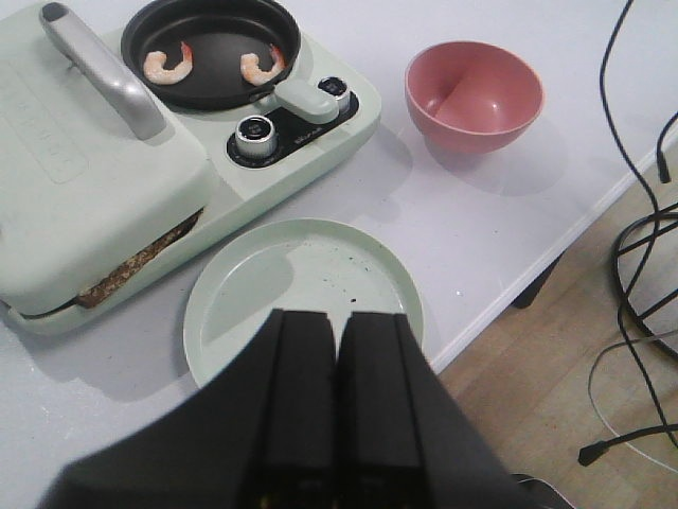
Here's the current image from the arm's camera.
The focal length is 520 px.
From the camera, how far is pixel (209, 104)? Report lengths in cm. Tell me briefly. From the viewpoint of this photo, pixel (209, 104) is 46.0cm away.
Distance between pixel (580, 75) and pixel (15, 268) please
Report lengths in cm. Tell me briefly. distance from pixel (580, 75) to pixel (15, 268) is roughly 59.9cm
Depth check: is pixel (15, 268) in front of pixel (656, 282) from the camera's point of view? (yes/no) Yes.
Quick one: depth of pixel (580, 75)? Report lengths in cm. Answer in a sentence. As far as I can tell, pixel (580, 75) is 61.4cm from the camera.
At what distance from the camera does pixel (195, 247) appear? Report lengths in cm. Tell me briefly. Looking through the camera, pixel (195, 247) is about 40.8cm away.
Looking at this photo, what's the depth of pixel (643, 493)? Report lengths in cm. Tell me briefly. Pixel (643, 493) appears at a camera distance of 111.1cm.
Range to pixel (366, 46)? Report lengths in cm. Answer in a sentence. Relative to the camera, pixel (366, 46) sits at a depth of 62.7cm.
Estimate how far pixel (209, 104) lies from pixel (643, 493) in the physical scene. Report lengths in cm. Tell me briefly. Pixel (209, 104) lies at a distance from pixel (643, 493) of about 120.5cm.
